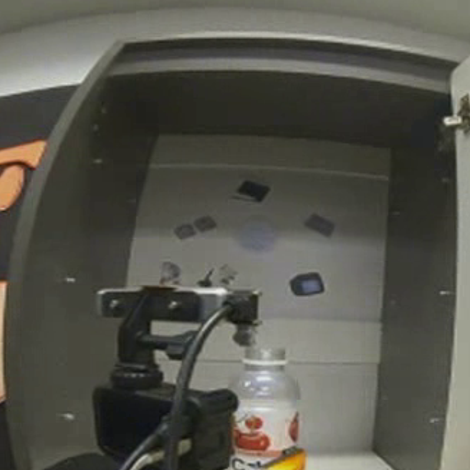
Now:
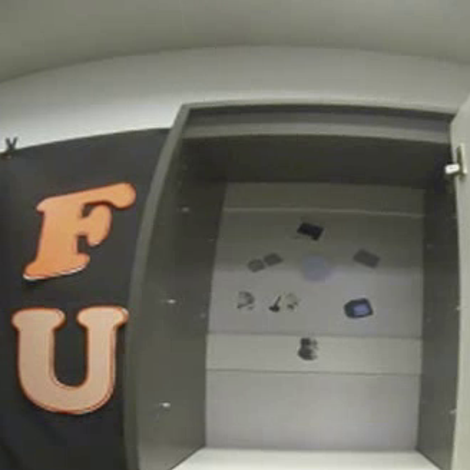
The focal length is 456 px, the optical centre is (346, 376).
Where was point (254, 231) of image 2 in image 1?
[185, 191]
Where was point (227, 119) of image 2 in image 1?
[165, 54]
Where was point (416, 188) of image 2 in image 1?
[383, 146]
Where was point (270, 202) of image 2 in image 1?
[207, 158]
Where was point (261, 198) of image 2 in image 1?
[197, 152]
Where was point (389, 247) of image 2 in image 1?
[347, 212]
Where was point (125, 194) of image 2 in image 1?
[40, 151]
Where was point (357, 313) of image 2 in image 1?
[305, 289]
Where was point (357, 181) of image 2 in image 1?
[313, 134]
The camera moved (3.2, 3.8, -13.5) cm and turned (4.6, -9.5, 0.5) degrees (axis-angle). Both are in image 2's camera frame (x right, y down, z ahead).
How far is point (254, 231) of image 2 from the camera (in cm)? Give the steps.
Match in image 1: (185, 191)
Lens distortion: too large to triangulate
Estimated depth ~ 83.7 cm
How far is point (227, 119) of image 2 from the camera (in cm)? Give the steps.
Match in image 1: (165, 54)
Lens distortion: too large to triangulate
Estimated depth ~ 57.6 cm
